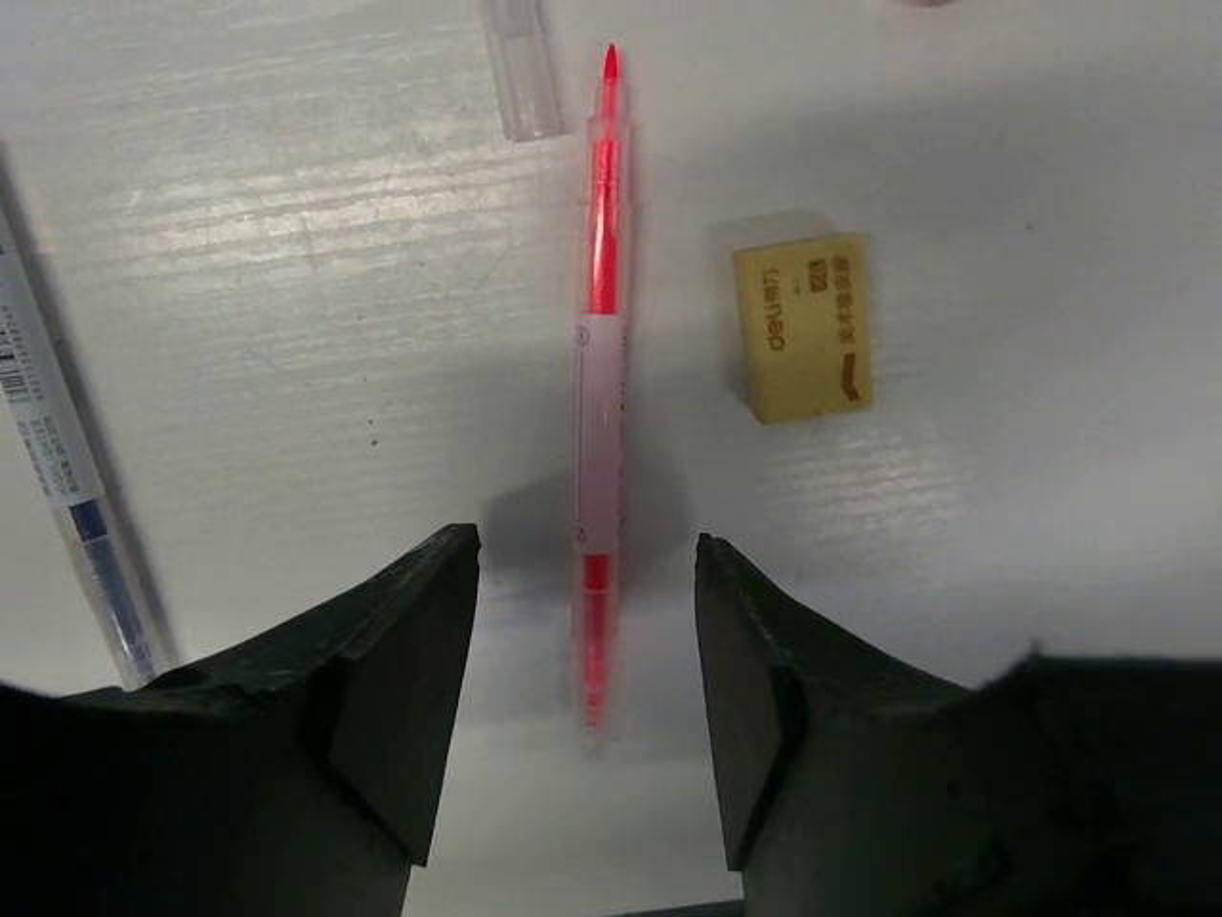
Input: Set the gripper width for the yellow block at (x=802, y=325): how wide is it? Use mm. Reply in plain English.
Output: From the image, the width of the yellow block at (x=802, y=325) is estimated at 23 mm.
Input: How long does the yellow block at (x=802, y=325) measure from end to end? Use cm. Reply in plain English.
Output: The longest measurement of the yellow block at (x=802, y=325) is around 3.2 cm.
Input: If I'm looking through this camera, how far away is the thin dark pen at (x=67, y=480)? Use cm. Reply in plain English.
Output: Measured from the camera, the thin dark pen at (x=67, y=480) is 15.1 cm away.
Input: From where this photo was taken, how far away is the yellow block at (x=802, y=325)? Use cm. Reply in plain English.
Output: From the lens, the yellow block at (x=802, y=325) is about 13.7 cm away.
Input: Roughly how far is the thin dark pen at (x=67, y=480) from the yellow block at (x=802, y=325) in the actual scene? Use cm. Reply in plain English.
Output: The thin dark pen at (x=67, y=480) and the yellow block at (x=802, y=325) sit about 14.9 cm from each other.
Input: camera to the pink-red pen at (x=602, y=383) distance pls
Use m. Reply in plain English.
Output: The z-distance from the camera to the pink-red pen at (x=602, y=383) is 0.148 m.
